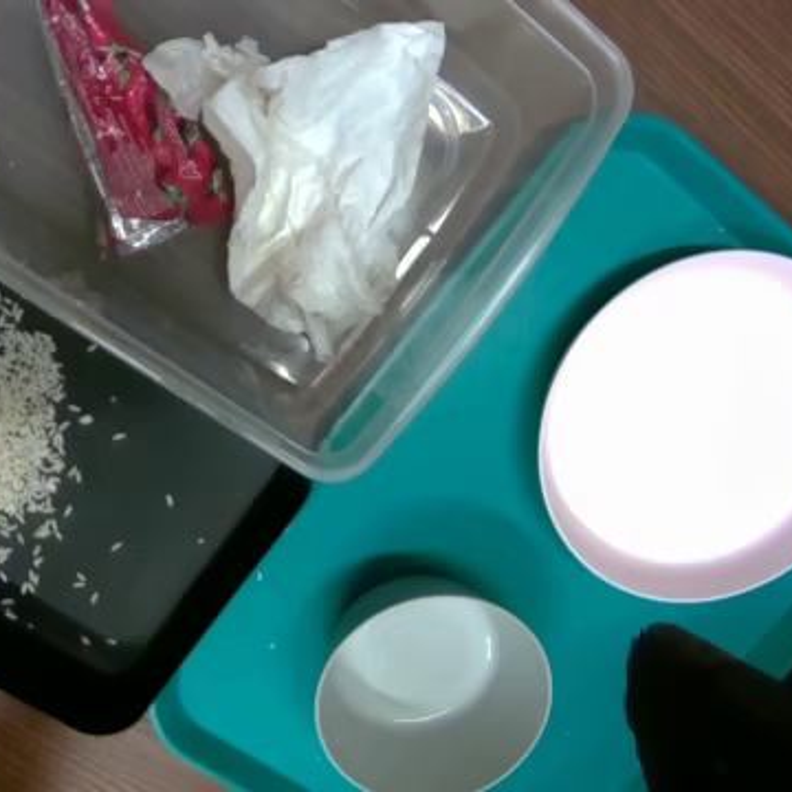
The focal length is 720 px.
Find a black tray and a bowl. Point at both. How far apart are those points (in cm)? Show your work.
Black tray: at (95, 691), depth ≈ 38.5 cm
Bowl: at (716, 397), depth ≈ 38.1 cm
Offset across the image ≈ 37.0 cm
Depth offset = 38.5 - 38.1 = 0.4 cm
Distance = √(offset across the image² + depth offset²) = √(37.0² + 0.4²) = 37.0 cm
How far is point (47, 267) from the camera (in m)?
0.331
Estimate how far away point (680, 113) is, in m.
0.351
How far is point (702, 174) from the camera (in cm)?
34.9
